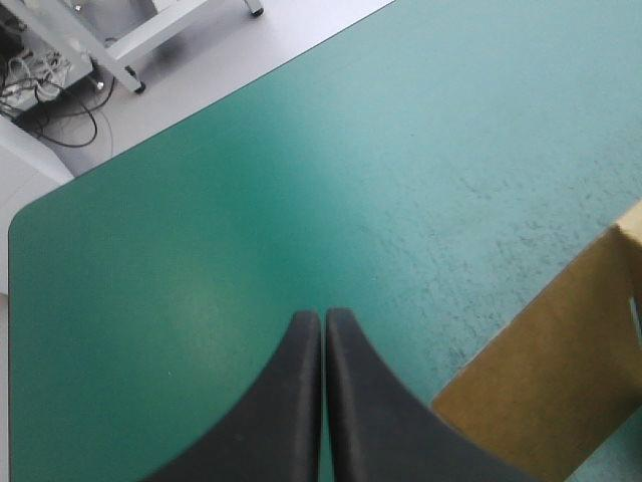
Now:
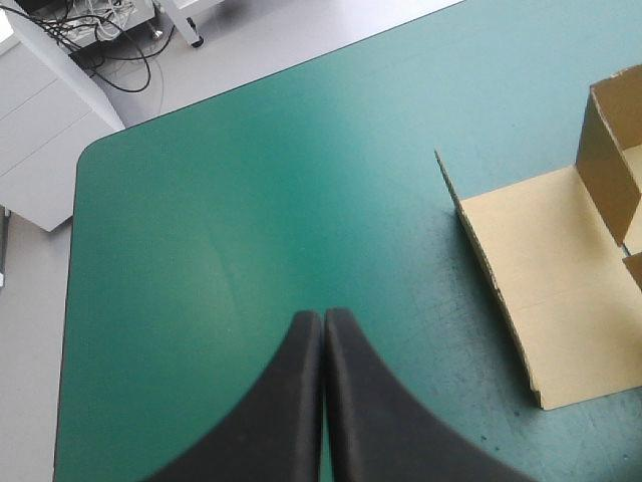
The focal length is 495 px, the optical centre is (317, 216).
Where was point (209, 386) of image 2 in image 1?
[154, 433]
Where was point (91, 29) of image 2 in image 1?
[31, 92]
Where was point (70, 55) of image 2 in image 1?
[13, 121]
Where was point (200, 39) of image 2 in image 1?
[142, 85]
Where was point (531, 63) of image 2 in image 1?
[422, 69]
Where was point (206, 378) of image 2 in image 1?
[150, 425]
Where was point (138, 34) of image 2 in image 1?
[80, 90]
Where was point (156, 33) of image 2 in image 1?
[98, 85]
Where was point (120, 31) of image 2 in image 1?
[61, 89]
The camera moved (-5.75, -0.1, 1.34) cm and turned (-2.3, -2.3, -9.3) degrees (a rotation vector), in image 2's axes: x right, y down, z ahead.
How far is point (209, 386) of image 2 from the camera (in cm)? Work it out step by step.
In image 1: (154, 433)
Lens distortion: small
Corrected for the turn = (154, 433) rotated by (2.3, 2.3, 9.3) degrees = (148, 381)
Disparity in x = 148 − 209 = -61 px
Pixels from centre = 148 − 317 = -169 px
Depth = (focal length × move right − pixels from centre × move ahead) ÷ disparity = (495 × (-5.75) − (-169) × 1.34) ÷ (-61) = (-2846.25 − (-226.46)) ÷ (-61) = -2619.79 ÷ (-61) = 42.9 cm
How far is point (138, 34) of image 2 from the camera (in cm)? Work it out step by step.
In image 1: (80, 90)
Lens distortion: small
Corrected for the turn = (80, 90) rotated by (2.3, 2.3, 9.3) degrees = (126, 36)
Disparity in x = 126 − 138 = -12 px
Pixels from centre = 126 − 317 = -191 px
Depth = (focal length × move right − pixels from centre × move ahead) ÷ disparity = (495 × (-5.75) − (-191) × 1.34) ÷ (-12) = (-2846.25 − (-255.94)) ÷ (-12) = -2590.31 ÷ (-12) = 215.9 cm
